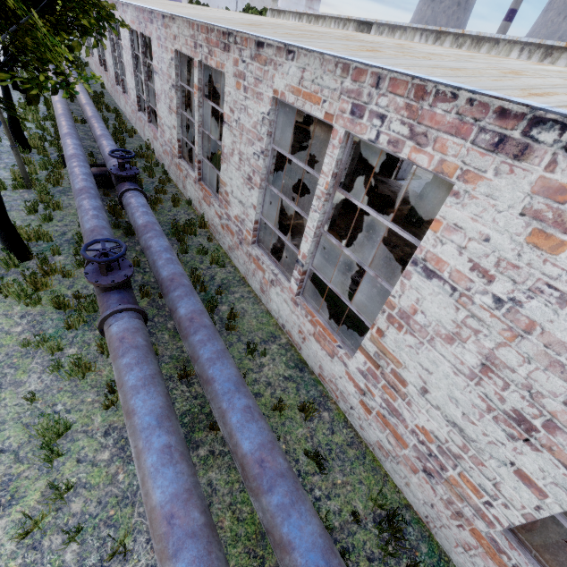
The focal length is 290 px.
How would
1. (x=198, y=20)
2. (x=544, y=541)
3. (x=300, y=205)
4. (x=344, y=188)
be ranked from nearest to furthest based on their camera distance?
(x=544, y=541) < (x=198, y=20) < (x=344, y=188) < (x=300, y=205)

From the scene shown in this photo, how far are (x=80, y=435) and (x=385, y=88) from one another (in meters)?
6.29

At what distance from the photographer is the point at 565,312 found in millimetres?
2434

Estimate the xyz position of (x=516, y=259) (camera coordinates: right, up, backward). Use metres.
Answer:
(2.14, 0.22, -2.64)

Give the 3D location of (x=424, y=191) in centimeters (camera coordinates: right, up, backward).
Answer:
(565, 366, -1149)

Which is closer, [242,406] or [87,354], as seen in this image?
[242,406]

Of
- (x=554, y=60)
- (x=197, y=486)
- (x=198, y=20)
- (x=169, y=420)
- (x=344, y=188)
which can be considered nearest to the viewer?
(x=197, y=486)

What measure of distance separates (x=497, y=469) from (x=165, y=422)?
3.87 m

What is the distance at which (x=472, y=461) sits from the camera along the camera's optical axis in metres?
3.44

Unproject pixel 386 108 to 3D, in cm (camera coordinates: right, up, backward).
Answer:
(121, 204, -336)

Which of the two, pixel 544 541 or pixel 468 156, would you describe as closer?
pixel 468 156

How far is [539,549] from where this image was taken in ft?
13.3

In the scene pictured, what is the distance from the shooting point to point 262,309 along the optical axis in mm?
7014

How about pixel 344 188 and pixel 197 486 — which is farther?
pixel 344 188

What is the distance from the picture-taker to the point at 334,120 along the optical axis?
159 inches

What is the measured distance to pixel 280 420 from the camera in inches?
199

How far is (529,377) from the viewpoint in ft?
9.05

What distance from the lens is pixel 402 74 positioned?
2.85m

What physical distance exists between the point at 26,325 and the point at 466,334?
734 centimetres

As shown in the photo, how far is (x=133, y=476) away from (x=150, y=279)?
4289 millimetres

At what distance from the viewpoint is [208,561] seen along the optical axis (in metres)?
2.66

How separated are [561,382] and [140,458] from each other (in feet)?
14.0

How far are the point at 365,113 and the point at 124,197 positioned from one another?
6467 mm
